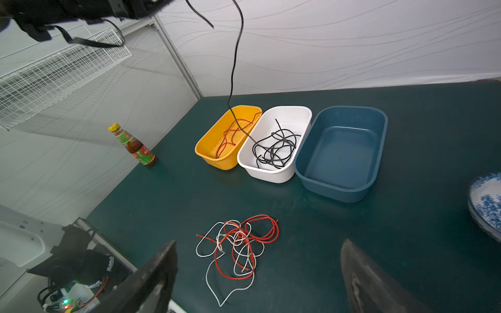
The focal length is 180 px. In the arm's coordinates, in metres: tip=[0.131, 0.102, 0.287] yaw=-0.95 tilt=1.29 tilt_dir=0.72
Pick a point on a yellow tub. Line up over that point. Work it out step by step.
Yellow tub: at (221, 159)
Spot straight below the gripper: below the picture
Error right in the picture ≈ -0.181 m
Error up in the picture ≈ 0.318 m
Picture right, in the arm's axes = (cos(yaw), sin(yaw)) = (cos(-0.95), sin(-0.95)) = (0.582, -0.813)
Picture up, in the arm's axes = (-sin(yaw), cos(yaw)) = (0.813, 0.582)
Move = error right × picture right + error up × picture up = -0.181 × (0.582, -0.813) + 0.318 × (0.813, 0.582) = (0.153, 0.332) m
New position = tip + move = (0.131, 0.102) + (0.153, 0.332) = (0.284, 0.434) m
Length of the move = √(0.153² + 0.332²) = 0.366 m
Lined up to begin with (within 0.02 m)? 0.366 ≥ 0.02, so no
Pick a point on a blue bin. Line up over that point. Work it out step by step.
Blue bin: at (336, 162)
Spot straight below the gripper: below the picture
Error right in the picture ≈ 0.117 m
Error up in the picture ≈ 0.269 m
Picture right, in the arm's axes = (cos(yaw), sin(yaw)) = (cos(-0.95), sin(-0.95)) = (0.582, -0.813)
Picture up, in the arm's axes = (-sin(yaw), cos(yaw)) = (0.813, 0.582)
Move = error right × picture right + error up × picture up = 0.117 × (0.582, -0.813) + 0.269 × (0.813, 0.582) = (0.287, 0.061) m
New position = tip + move = (0.131, 0.102) + (0.287, 0.061) = (0.418, 0.163) m
Length of the move = √(0.287² + 0.061²) = 0.293 m
Lined up to begin with (within 0.02 m)? 0.293 ≥ 0.02, so no
